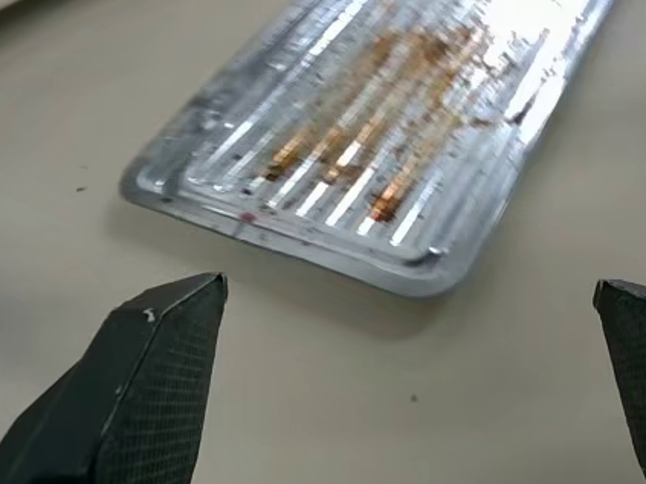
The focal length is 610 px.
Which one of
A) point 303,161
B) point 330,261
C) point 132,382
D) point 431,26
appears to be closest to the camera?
point 132,382

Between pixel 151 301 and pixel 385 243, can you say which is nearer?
pixel 151 301

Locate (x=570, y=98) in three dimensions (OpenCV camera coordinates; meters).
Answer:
(0.106, -0.062, 0.250)

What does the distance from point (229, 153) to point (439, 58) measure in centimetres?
10.9

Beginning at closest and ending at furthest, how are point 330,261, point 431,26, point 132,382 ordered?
point 132,382, point 330,261, point 431,26

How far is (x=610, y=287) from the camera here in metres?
0.10

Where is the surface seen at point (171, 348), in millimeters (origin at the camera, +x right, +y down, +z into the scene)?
(-19, 14, 77)

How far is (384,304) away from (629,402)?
114 mm

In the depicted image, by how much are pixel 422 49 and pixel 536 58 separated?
0.06 metres

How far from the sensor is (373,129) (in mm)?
262

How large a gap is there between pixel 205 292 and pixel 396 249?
4.95 inches

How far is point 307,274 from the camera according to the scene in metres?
0.21

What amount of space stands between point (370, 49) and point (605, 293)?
232mm

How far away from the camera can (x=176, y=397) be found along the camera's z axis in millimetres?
78

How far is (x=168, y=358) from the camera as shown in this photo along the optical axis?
0.08 meters

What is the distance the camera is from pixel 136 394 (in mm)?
66

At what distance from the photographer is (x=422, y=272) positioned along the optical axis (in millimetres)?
202

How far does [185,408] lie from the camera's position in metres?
0.08

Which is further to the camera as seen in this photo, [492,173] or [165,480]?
[492,173]

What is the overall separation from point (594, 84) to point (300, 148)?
0.13 meters

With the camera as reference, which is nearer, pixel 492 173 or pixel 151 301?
pixel 151 301

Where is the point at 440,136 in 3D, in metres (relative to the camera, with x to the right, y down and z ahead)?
(0.049, -0.044, 0.248)

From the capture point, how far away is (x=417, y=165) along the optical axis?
240 mm
